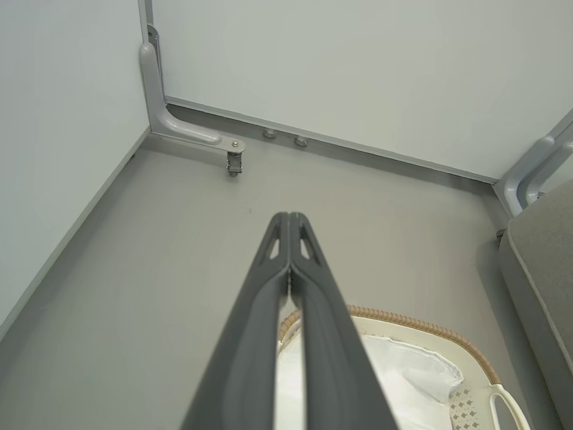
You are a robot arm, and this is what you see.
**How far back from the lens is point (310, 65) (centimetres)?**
67.8 centimetres

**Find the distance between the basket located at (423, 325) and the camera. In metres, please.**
0.412 metres

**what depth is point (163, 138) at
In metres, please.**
0.792 metres

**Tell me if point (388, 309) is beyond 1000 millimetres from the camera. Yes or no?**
no

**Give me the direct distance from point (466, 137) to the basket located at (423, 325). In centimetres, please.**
56.6 centimetres

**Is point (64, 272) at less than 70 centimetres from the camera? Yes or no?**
yes

